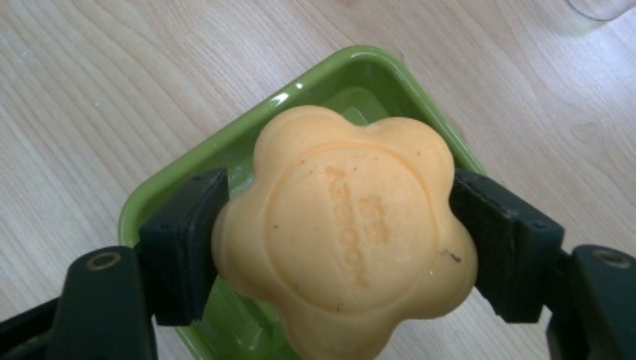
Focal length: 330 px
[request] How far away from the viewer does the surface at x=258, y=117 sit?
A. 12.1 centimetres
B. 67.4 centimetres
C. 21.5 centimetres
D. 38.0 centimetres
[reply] A
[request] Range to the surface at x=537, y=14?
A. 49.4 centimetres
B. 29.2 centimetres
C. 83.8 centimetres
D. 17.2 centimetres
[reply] D
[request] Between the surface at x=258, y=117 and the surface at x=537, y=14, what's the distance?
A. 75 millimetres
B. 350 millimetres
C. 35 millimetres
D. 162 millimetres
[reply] D
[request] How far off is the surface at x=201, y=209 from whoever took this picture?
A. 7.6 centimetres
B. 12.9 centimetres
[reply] A
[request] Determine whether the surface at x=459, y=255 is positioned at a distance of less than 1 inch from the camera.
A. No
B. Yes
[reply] A
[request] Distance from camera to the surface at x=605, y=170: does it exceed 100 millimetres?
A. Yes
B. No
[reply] A
